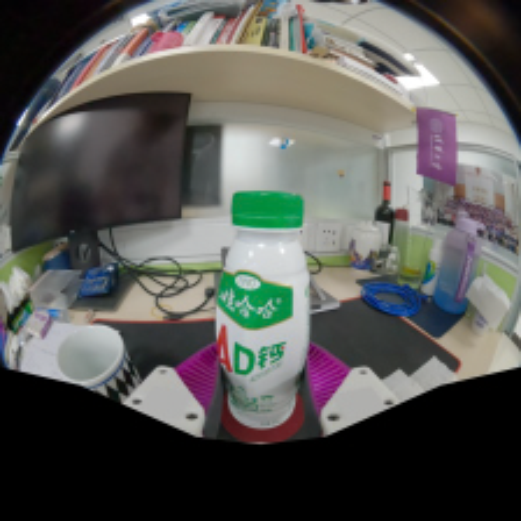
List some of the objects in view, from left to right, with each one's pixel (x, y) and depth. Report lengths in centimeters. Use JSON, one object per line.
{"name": "black cable", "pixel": [138, 270], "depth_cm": 45.6}
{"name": "black desk mat", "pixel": [357, 333], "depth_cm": 28.5}
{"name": "dark wine bottle", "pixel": [384, 212], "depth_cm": 54.6}
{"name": "blue cable coil", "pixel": [412, 305], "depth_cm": 34.0}

